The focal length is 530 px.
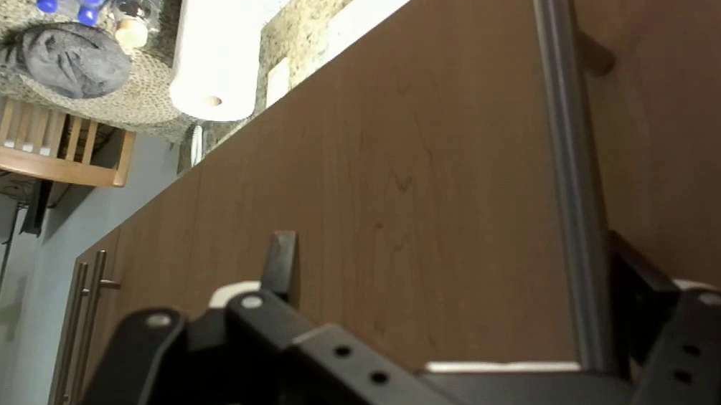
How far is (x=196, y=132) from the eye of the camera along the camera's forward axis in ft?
4.554

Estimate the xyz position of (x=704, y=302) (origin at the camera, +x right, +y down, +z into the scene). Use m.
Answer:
(0.076, 0.022, 0.119)

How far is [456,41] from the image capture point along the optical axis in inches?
9.60

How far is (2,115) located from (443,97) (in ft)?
5.523

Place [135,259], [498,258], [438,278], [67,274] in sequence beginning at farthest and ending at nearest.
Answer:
[67,274]
[135,259]
[438,278]
[498,258]

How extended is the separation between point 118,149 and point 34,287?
2.274 metres

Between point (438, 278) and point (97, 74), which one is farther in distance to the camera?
point (97, 74)

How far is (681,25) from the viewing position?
0.166 metres

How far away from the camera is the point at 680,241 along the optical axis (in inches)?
5.96

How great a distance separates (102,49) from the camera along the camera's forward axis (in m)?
1.036

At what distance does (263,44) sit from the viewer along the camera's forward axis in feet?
3.895

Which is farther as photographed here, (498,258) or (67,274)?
(67,274)

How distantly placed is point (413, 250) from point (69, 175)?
5.315 ft

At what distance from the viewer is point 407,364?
22.2 cm

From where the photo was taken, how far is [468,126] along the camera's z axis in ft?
0.740

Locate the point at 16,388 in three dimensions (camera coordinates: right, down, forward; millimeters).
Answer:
(-2051, 1108, 3085)

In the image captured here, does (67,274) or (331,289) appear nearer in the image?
(331,289)

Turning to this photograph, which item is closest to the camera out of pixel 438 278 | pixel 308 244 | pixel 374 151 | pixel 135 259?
pixel 438 278

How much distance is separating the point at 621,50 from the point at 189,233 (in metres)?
0.382

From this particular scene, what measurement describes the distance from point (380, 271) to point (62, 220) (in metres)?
3.347

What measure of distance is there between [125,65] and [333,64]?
93.3 cm

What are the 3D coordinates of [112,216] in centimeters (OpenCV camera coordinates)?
(-101.8, 5.6, 213.2)

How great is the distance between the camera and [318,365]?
8.8 centimetres
